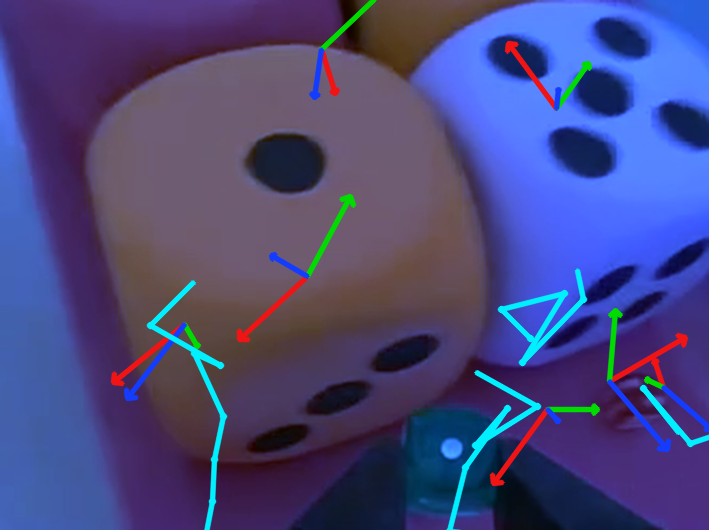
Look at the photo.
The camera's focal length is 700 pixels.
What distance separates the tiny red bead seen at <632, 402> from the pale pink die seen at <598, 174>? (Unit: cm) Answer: Roughly 8.8 cm
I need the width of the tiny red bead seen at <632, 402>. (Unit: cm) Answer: Roughly 2.2 cm
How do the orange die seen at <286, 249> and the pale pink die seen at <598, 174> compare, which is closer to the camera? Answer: The orange die
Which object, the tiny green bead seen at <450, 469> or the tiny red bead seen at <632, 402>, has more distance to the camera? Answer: The tiny red bead
